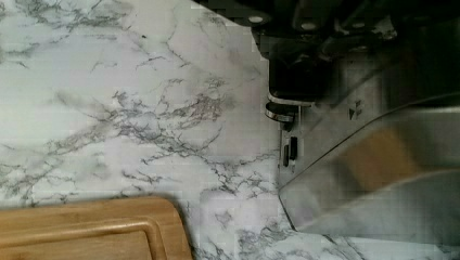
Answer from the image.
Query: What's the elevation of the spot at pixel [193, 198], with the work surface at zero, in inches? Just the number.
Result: 0.0
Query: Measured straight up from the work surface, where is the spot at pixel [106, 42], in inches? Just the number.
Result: 0.0
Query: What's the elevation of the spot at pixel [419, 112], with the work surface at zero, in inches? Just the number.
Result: 6.6
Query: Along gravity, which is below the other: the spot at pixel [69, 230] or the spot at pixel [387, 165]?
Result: spot at pixel [69, 230]
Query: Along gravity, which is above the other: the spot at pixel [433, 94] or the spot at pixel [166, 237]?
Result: spot at pixel [433, 94]
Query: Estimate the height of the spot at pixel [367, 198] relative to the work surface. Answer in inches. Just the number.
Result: 4.8
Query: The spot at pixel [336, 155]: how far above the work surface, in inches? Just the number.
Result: 4.7
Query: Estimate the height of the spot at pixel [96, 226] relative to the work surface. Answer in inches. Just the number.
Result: 0.8
